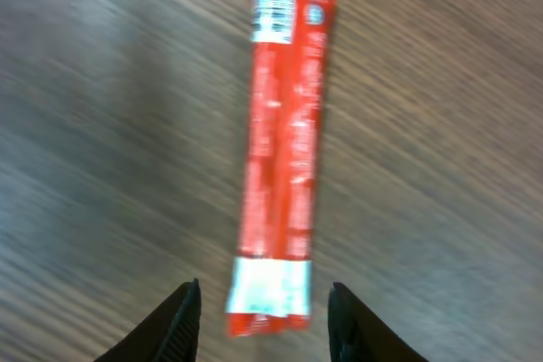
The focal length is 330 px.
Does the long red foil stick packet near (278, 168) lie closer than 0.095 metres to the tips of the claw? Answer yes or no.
Yes

